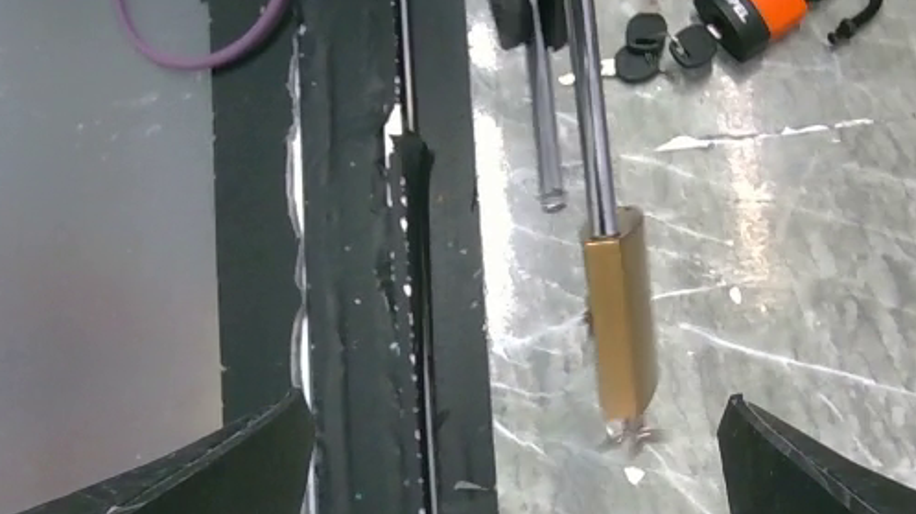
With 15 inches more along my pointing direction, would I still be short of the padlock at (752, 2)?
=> no
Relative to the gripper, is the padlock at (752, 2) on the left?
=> no
